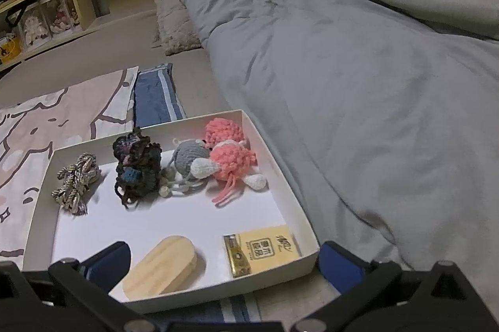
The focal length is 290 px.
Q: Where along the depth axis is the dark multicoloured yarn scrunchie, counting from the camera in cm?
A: 36.2
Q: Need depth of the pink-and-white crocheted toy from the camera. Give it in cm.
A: 37.1
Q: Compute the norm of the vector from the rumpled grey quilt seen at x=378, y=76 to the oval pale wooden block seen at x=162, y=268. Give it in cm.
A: 30.9
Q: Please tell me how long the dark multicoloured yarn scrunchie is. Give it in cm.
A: 10.0
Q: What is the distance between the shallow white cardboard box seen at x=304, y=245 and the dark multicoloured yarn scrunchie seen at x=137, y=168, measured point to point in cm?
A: 22.3
